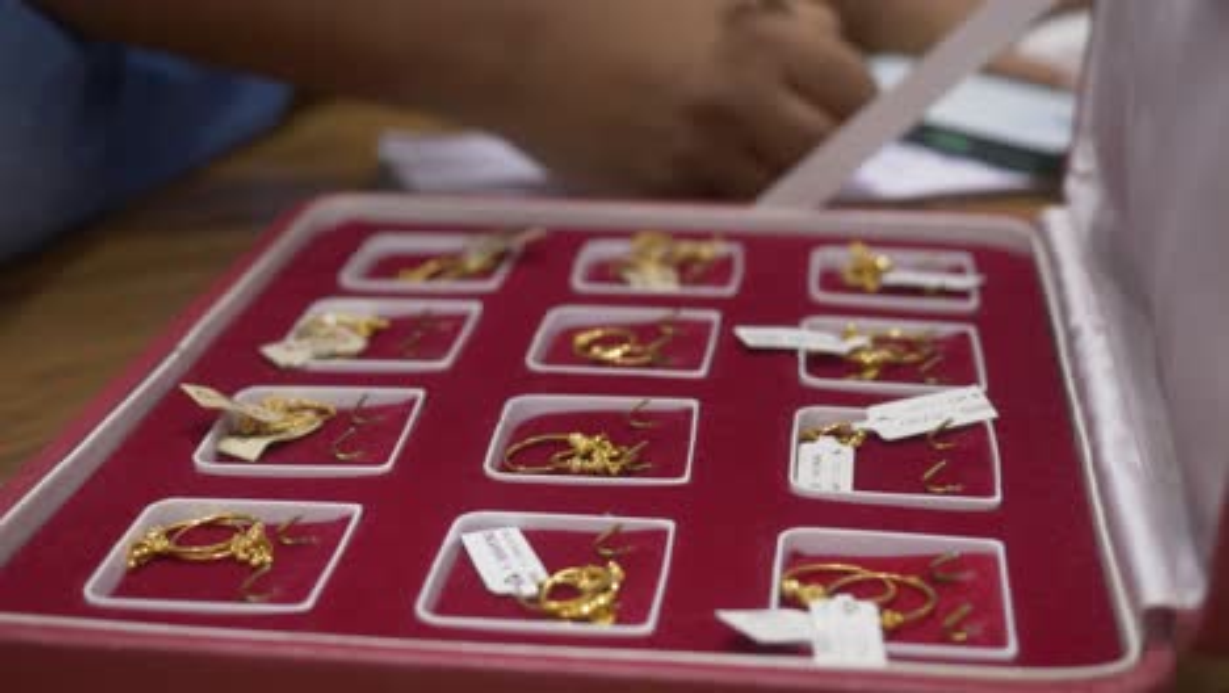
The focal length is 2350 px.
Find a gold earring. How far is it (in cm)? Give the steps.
Location: (579, 455)
Opposite edges: (505, 455), (649, 463)
Size in the image = √((649 − 505)² + (463 − 455)²) = 144 px
True size ≈ 2.5 cm
Depth = focal length × true size ÷ size in the image = 2350 × 2.5 ÷ 144 = 40.8 cm
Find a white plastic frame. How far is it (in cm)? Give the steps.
Location: (208, 507)
Opposite edges: (85, 584), (355, 526)
Size in the image = √((355 − 85)² + (584 − 526)²) = 276 px
True size ≈ 4.3 cm
Depth = focal length × true size ÷ size in the image = 2350 × 4.3 ÷ 276 = 36.6 cm
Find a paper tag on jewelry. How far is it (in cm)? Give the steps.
Location: (928, 413)
Opposite edges: (860, 426), (993, 405)
Size in the image = √((993 − 860)² + (426 − 405)²) = 135 px
True size ≈ 2.4 cm
Depth = focal length × true size ÷ size in the image = 2350 × 2.4 ÷ 135 = 41.8 cm
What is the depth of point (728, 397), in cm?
42.0
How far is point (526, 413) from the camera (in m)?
0.421
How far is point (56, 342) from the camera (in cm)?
48.8
